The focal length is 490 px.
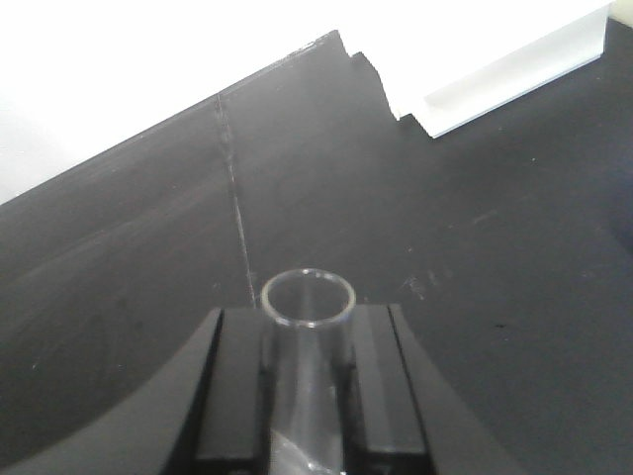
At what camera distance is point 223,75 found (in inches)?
22.38

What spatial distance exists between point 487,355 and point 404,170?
0.524 ft

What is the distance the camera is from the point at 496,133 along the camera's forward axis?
34.9 centimetres

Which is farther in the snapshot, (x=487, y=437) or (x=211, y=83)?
(x=211, y=83)

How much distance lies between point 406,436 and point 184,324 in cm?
30.0

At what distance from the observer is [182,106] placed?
57.9cm

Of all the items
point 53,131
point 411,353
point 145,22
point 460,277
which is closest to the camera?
point 411,353

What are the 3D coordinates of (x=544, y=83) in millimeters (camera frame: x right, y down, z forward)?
(165, -96, 346)

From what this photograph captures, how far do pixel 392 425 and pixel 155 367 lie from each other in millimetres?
294

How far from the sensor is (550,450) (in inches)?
8.14

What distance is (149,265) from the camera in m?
0.419

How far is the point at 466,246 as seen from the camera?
294mm

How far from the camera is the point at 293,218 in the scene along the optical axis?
0.382m

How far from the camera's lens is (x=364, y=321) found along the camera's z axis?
10.1cm

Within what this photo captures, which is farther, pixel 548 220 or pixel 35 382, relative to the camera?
pixel 35 382

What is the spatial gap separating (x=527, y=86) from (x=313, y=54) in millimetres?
292

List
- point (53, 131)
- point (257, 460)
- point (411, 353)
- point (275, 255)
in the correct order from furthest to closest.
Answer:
point (53, 131)
point (275, 255)
point (411, 353)
point (257, 460)

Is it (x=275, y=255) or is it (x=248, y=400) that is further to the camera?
(x=275, y=255)

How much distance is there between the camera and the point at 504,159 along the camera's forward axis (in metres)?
0.328

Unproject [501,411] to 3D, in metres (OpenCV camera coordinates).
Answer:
(0.088, 0.087, 0.225)

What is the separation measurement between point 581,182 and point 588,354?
0.363 ft

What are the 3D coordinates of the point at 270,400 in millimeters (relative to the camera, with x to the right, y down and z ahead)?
(-7, 33, 89)
